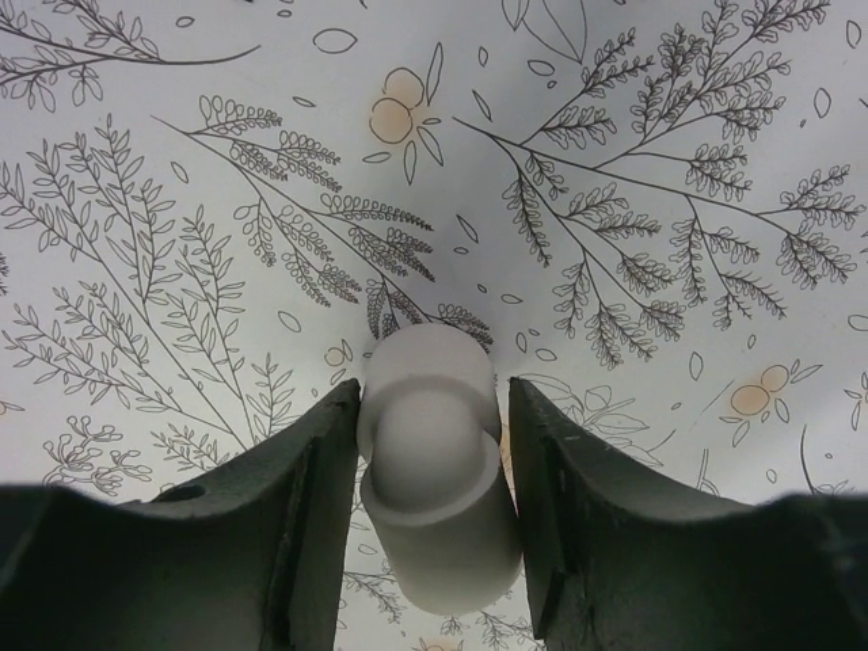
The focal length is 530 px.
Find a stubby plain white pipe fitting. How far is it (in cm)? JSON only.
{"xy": [436, 491], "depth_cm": 11.3}
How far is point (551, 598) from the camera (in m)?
0.096
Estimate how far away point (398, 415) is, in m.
0.123
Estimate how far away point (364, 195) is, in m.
0.137
